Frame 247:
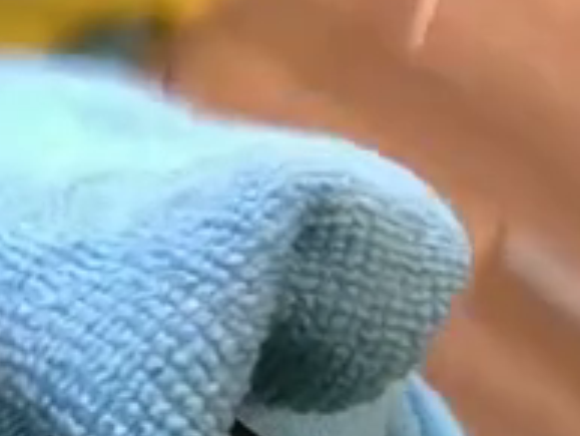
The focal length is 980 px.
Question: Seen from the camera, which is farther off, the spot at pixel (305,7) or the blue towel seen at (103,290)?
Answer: spot at pixel (305,7)

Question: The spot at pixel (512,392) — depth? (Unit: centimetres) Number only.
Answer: 35.6

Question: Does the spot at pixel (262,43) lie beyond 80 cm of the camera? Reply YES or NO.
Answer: NO

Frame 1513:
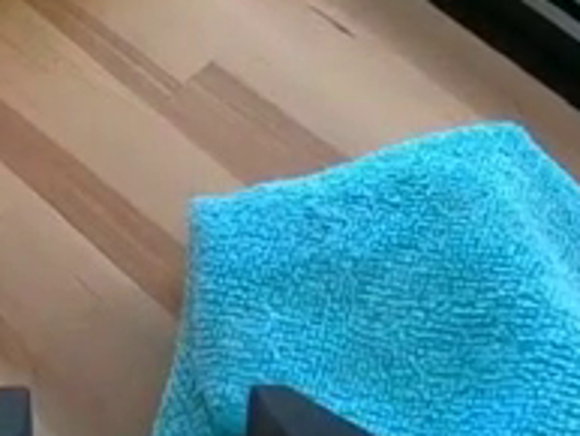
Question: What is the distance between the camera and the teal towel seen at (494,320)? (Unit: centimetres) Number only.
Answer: 20.9

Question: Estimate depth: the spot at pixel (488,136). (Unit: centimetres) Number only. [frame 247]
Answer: 38.1

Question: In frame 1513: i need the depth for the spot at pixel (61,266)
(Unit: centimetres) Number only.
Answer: 24.5

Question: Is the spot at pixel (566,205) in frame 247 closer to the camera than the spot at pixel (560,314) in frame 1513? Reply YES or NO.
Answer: NO

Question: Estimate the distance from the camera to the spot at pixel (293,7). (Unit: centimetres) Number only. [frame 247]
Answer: 39.3

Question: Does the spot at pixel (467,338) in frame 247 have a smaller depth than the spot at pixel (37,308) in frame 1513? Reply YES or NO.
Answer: NO

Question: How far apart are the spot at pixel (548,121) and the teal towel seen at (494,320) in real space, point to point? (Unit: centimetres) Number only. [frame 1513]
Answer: 12.5

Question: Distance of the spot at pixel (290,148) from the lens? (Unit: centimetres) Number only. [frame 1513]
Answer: 28.5

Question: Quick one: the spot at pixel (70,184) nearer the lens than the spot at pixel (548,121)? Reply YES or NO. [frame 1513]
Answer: YES

